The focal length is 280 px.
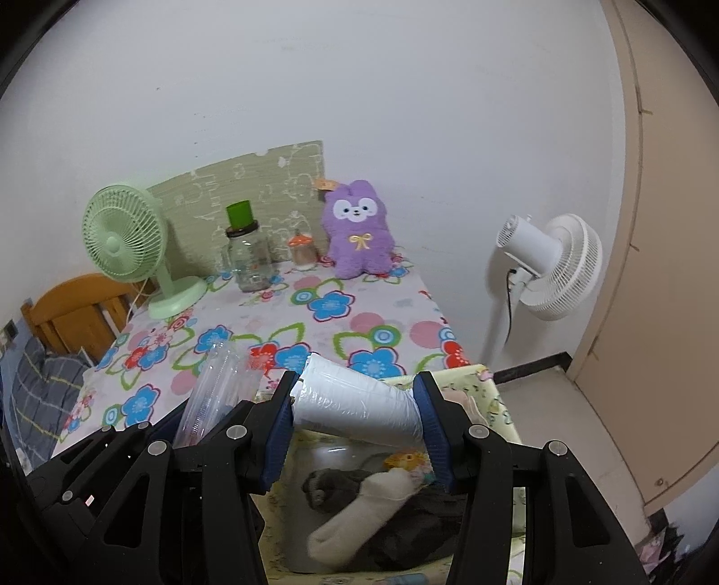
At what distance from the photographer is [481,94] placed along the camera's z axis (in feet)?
1.58

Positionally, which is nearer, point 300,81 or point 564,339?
point 300,81

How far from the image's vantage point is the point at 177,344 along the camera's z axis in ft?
1.43

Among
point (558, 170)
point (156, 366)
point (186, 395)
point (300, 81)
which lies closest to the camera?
point (186, 395)

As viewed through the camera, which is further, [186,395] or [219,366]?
[186,395]

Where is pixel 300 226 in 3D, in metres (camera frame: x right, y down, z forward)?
(-0.138, -0.200, 0.642)

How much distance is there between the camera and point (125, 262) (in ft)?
1.30

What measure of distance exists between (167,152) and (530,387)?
159.3 centimetres

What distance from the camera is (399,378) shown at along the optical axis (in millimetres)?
212

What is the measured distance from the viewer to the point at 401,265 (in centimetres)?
59.1

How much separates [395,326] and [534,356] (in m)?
1.00

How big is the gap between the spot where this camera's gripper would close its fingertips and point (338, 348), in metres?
0.27

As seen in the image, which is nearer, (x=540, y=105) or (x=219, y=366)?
(x=219, y=366)

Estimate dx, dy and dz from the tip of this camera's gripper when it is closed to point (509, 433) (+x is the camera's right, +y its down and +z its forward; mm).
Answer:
(105, 50, 28)

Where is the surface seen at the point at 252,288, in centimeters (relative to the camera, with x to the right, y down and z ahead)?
(-22.2, -4.2, 55.7)

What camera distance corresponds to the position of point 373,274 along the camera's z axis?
1.856 ft

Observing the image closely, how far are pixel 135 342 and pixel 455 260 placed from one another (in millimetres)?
833

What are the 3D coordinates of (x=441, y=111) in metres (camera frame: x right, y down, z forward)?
(0.198, -0.466, 0.512)

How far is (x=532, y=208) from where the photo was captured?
2.171 ft

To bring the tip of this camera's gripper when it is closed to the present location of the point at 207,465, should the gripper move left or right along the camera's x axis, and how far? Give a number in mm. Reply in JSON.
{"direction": "left", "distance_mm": 42}

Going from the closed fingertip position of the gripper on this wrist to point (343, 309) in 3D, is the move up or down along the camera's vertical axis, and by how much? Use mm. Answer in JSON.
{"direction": "up", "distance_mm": 35}

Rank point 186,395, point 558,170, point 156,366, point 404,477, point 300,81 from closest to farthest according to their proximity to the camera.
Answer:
point 404,477
point 186,395
point 156,366
point 300,81
point 558,170

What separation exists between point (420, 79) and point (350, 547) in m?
0.77

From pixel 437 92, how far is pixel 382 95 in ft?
0.44

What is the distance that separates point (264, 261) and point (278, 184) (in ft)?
0.64

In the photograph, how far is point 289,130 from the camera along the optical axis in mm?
512

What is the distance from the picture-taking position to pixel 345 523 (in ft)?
0.45
